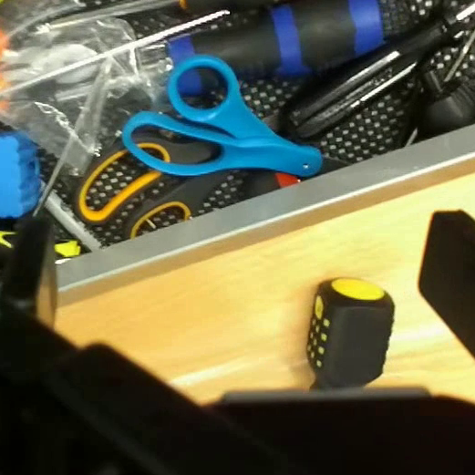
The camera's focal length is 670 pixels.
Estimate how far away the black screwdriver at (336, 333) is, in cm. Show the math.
Actual span ≈ 3.9 cm
Edge pixels: (308, 330), (389, 340)
Span in the image = √((389 - 308)² + (340 - 330)²) = 82 px
Distance = focal length · actual span / span in the image = 670 · 3.9 / 82 = 31.9 cm
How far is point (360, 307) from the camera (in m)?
0.320
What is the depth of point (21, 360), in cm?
9.6
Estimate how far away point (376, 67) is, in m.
0.442
